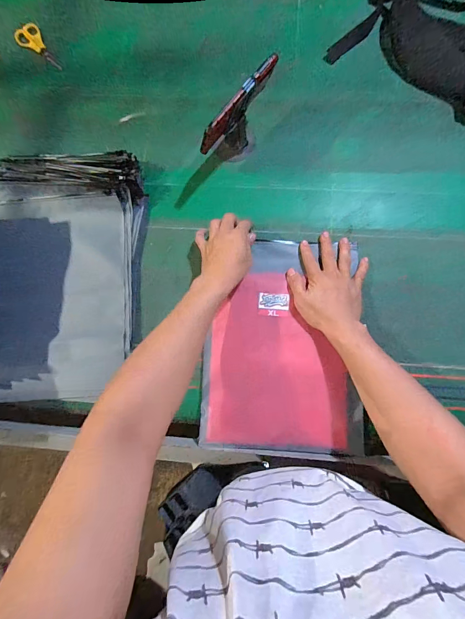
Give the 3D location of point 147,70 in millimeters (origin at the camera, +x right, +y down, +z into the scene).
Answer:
(-170, -478, 629)

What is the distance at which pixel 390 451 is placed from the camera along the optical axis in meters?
0.39

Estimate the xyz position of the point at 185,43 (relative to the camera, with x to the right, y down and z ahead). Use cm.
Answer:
(-9.5, -53.5, 63.4)

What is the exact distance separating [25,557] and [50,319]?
525 mm

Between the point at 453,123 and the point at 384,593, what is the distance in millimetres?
708

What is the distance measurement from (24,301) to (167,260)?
30.9cm

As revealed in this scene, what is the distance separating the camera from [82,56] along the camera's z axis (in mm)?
634

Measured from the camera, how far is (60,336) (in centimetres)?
53.9

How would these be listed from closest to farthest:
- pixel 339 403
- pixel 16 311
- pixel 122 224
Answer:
1. pixel 339 403
2. pixel 122 224
3. pixel 16 311

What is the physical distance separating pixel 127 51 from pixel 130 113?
14.0 cm

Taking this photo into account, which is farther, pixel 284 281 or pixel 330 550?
pixel 284 281

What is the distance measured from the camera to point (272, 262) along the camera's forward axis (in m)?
0.55

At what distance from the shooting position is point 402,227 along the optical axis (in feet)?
1.76

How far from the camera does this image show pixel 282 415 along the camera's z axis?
506 mm

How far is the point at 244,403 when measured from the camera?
506 millimetres

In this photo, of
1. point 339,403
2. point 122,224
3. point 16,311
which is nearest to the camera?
point 339,403

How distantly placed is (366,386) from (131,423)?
30.0 centimetres

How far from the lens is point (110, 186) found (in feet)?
1.78

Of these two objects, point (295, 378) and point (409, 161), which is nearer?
point (295, 378)

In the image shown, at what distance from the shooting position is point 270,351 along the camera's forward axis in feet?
1.69

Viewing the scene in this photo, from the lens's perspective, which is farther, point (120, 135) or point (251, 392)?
point (120, 135)

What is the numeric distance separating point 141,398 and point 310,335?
0.28 m

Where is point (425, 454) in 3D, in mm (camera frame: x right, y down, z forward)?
(215, 162, 352)
